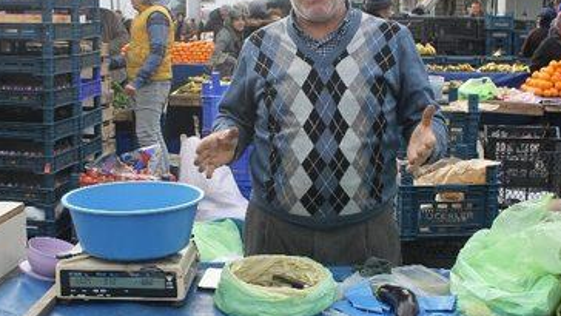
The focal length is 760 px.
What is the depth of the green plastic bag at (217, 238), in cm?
419.1
